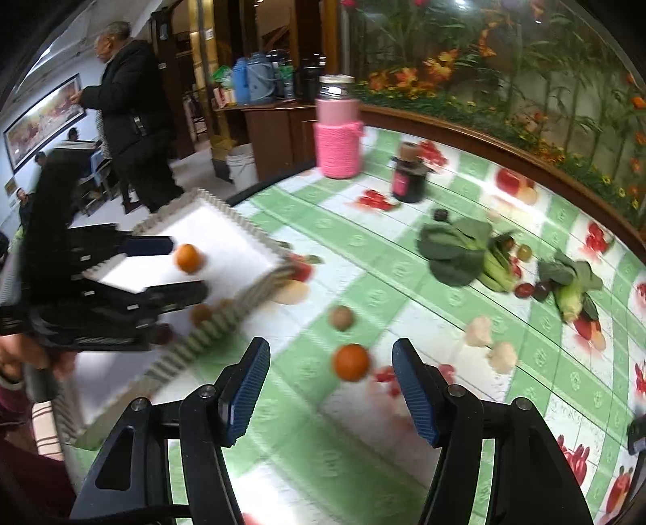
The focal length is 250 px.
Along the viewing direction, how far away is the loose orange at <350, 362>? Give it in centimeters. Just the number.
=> 17.6
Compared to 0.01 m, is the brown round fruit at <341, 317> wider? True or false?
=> True
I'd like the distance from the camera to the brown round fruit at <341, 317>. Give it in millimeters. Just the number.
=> 214
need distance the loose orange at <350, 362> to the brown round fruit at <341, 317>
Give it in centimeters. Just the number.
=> 4.7
